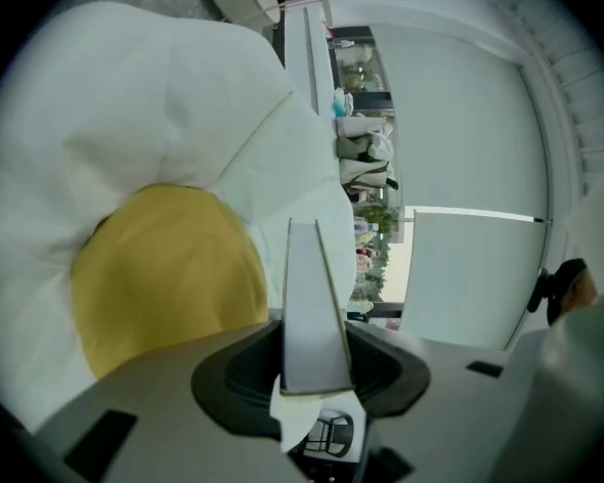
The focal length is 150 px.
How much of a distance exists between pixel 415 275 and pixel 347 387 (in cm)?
114.5

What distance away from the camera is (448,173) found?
0.752 m

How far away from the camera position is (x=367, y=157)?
2.364 ft

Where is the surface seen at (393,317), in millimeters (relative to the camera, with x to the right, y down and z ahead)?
(724, 608, 1025)

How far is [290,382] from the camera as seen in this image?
69mm

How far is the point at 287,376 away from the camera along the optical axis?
0.238 feet

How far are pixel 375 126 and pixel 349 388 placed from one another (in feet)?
3.248

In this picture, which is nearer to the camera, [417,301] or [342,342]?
[342,342]

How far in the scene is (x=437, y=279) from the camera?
34.21 inches

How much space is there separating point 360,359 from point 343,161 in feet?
2.796

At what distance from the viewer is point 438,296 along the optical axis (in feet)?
2.882

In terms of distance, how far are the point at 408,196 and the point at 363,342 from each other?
107.3 cm

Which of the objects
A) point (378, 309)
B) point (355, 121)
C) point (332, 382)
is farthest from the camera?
point (378, 309)

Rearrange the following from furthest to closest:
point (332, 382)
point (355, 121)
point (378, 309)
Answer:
point (378, 309) → point (355, 121) → point (332, 382)

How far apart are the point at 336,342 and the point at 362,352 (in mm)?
19

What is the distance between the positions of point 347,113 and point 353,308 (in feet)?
3.916

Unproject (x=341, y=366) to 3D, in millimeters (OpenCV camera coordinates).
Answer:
(23, 75, 74)

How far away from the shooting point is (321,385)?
0.066 metres

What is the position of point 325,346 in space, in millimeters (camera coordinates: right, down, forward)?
(14, 67, 86)

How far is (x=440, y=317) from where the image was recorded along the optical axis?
0.889 meters

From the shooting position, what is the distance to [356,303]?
895 millimetres

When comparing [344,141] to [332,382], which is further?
[344,141]
